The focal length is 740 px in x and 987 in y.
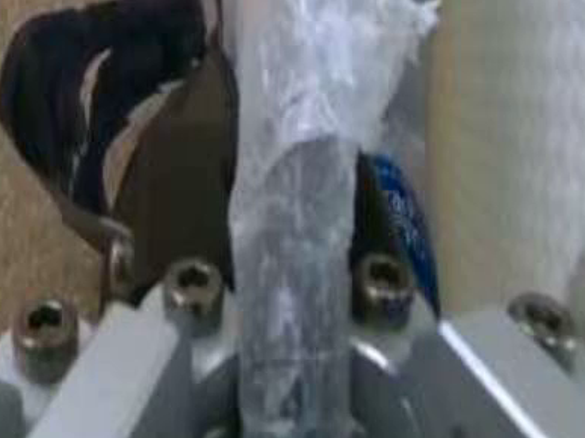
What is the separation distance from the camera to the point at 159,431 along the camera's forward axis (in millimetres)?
85

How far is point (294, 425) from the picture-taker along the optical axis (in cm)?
9.8

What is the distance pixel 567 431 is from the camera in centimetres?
8.3

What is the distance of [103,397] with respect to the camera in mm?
80

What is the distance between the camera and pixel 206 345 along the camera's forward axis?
10.0cm

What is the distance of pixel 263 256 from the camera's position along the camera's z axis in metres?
0.100

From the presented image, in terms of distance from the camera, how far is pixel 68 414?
76mm
